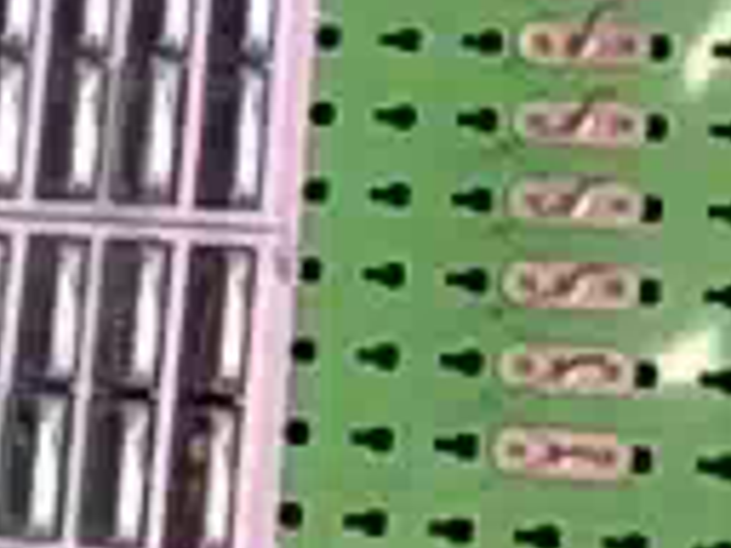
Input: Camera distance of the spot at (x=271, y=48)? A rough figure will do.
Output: 62cm, roughly.
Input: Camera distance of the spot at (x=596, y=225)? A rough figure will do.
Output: 76cm, roughly.
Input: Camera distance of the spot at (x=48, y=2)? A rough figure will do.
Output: 63cm, roughly.
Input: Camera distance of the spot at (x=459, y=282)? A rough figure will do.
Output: 77cm, roughly.
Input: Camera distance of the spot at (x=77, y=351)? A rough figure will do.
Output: 60cm, roughly.
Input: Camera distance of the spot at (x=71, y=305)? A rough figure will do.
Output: 60cm, roughly.
